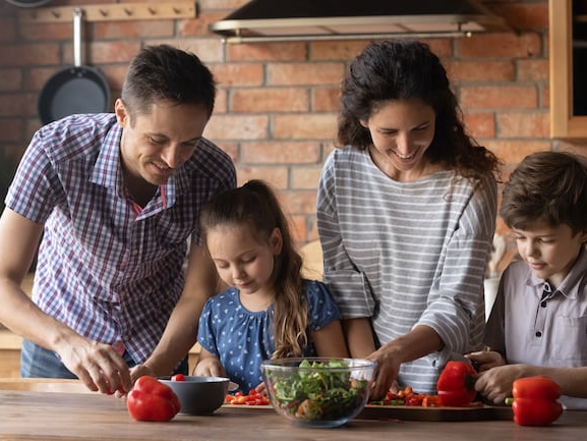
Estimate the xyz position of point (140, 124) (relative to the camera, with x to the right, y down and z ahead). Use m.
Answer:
(-0.29, -0.18, 2.01)

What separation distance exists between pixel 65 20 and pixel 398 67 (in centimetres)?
223

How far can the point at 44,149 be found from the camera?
7.00 ft

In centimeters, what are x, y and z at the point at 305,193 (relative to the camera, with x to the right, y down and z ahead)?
(4, -10, 371)

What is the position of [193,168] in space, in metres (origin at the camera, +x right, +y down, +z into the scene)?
(-0.21, -0.11, 2.26)

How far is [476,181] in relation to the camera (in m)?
2.06

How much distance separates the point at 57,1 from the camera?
12.9 feet

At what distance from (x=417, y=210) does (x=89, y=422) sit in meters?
0.78

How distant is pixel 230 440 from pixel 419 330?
1.66ft

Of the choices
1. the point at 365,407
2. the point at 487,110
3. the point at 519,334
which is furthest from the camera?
the point at 487,110

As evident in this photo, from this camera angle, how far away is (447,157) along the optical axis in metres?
2.10

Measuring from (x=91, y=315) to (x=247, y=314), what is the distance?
1.16 feet

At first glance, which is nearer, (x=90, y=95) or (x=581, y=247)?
(x=581, y=247)

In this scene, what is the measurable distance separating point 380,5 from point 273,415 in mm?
1786

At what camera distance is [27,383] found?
226cm

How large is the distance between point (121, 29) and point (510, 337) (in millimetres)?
2239

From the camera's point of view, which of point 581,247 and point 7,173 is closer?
point 581,247

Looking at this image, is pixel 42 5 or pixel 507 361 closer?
pixel 507 361

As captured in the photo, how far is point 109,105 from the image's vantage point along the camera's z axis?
12.5 ft

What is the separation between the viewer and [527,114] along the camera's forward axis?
141 inches

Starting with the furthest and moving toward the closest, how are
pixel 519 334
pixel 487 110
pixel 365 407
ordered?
pixel 487 110 > pixel 519 334 > pixel 365 407

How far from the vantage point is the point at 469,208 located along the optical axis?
203cm

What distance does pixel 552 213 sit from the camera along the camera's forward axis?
197 cm
